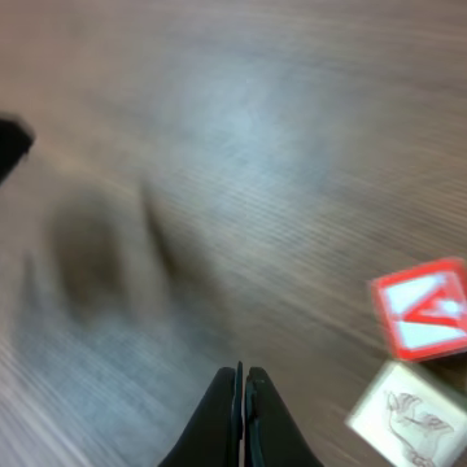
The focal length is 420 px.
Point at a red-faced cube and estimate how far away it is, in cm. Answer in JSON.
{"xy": [426, 299], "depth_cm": 14.3}
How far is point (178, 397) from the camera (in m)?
0.215
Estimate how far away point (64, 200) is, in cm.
27.2
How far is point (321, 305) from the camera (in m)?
0.190
